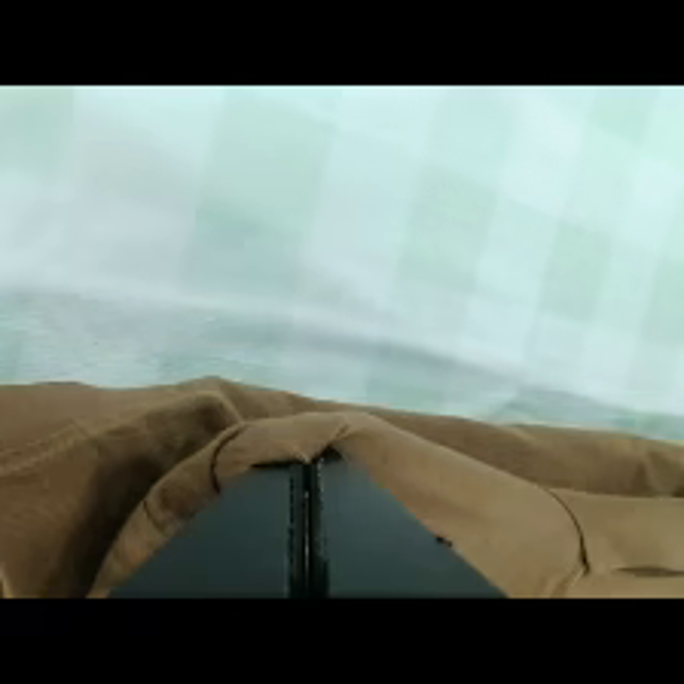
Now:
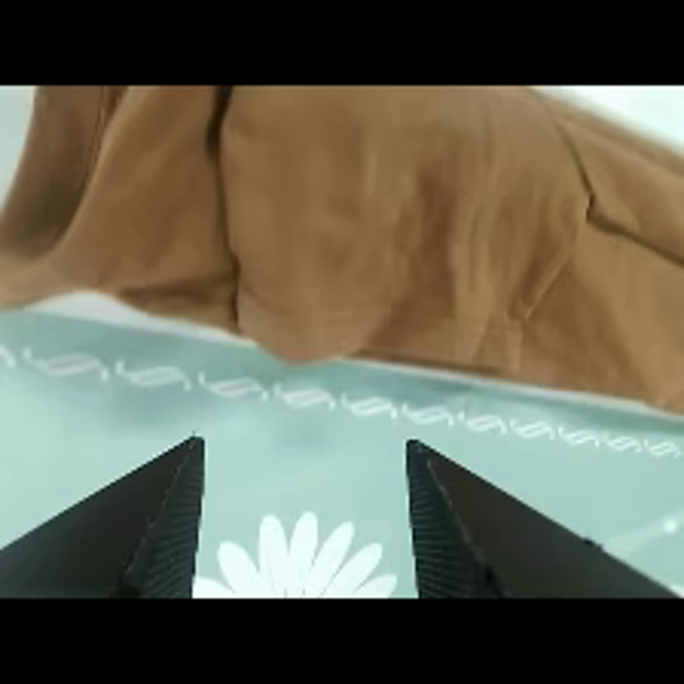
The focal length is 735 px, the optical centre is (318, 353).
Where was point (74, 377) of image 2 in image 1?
out of view
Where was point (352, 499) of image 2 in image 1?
out of view
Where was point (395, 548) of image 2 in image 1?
out of view
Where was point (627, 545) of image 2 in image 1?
out of view
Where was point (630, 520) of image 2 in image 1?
out of view
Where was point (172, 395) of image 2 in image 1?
out of view
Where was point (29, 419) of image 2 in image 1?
out of view
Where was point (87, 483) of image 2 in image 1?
out of view
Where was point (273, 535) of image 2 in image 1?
out of view
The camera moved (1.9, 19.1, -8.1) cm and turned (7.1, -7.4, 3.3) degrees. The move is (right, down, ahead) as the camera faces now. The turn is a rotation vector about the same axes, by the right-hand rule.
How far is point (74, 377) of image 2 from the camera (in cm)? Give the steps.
In image 1: out of view, so can't triangulate
Depth: about 28.5 cm
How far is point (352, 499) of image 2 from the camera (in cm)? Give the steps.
In image 1: out of view, so can't triangulate
Depth: about 34.4 cm
